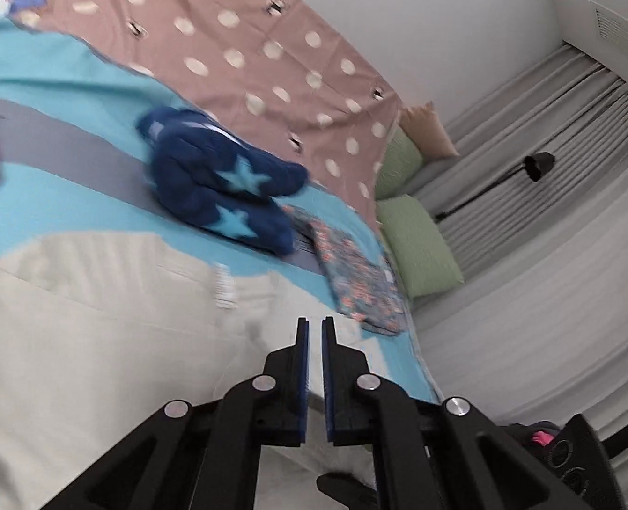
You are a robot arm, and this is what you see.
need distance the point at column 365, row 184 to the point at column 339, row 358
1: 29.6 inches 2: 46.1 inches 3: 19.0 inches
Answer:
2: 46.1 inches
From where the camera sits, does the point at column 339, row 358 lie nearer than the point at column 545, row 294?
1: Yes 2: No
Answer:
1: Yes
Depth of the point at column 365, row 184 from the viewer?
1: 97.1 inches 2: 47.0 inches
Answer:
2: 47.0 inches
